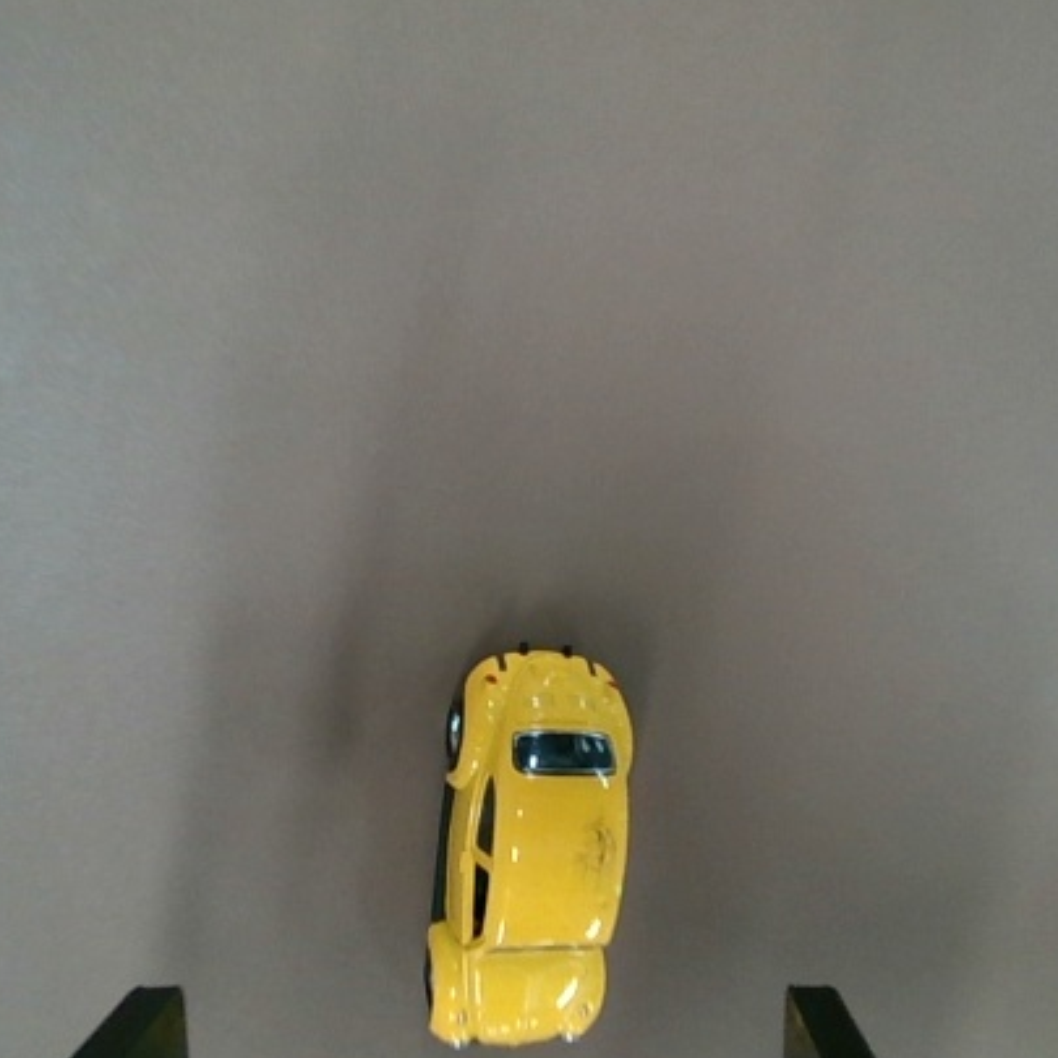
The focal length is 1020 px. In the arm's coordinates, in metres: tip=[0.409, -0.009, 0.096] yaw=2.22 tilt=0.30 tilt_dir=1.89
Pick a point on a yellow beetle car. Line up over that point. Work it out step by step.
Yellow beetle car: pixel (529, 839)
Where the gripper would land: (399, 792)
Gap right in the picture: about 0.025 m
Gap up in the picture: about -0.002 m
Picture right, in the arm's axes = (cos(yaw), sin(yaw)) = (cos(2.22), sin(2.22)) = (-0.605, 0.797)
Picture up, in the arm's axes = (-sin(yaw), cos(yaw)) = (-0.797, -0.605)
Move = gap right * picture right + gap up * picture up = 0.025 * (-0.605, 0.797) + (-0.002) * (-0.797, -0.605) = (-0.014, 0.021) m
Target = tip + move = (0.409, -0.009) + (-0.014, 0.021) = (0.395, 0.012) m
Distance to move = sqrt((-0.014)^2 + 0.021^2) = 0.025 m
Lined up before the move (within 0.02 m)? 0.025 >= 0.02, so no
